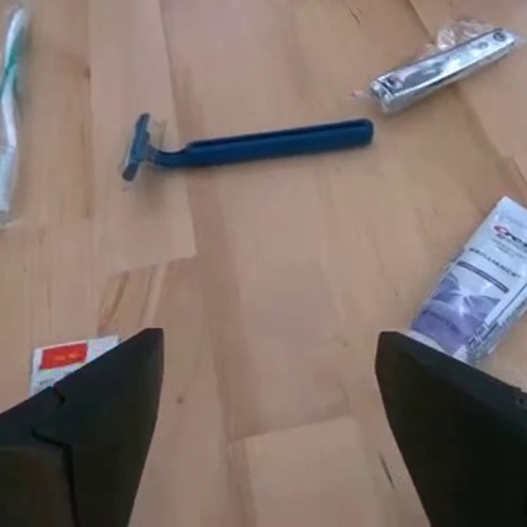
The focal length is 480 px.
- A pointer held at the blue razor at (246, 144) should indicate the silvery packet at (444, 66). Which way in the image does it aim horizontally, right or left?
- right
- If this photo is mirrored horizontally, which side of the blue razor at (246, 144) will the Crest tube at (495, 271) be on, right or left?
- left
